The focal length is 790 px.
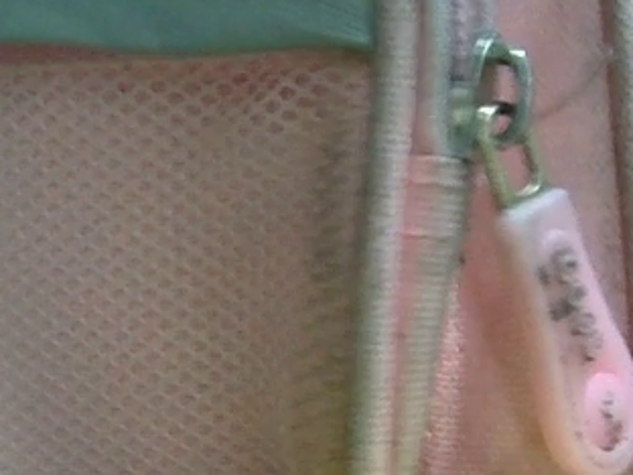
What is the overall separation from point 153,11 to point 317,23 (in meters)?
0.019

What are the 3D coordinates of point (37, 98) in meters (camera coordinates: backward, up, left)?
(-0.094, 0.016, 0.033)

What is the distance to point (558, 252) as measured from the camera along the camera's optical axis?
0.089 meters

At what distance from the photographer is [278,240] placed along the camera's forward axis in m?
0.087

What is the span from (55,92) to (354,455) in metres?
0.054

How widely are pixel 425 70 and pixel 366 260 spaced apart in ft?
0.065

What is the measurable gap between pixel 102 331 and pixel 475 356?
0.148 feet

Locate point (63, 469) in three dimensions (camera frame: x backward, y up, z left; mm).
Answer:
(-101, -30, 32)

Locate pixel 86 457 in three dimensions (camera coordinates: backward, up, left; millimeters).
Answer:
(-100, -28, 29)

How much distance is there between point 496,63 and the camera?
0.084 meters

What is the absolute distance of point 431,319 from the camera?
0.083 metres

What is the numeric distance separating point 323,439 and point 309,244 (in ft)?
0.067

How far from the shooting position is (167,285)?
9.4 centimetres

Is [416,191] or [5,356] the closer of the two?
[416,191]

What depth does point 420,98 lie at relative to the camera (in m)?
0.079

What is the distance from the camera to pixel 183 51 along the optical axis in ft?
0.282

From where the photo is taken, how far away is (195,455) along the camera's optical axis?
0.313 feet

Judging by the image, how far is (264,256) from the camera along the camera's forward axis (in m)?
0.088

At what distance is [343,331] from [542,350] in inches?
0.98
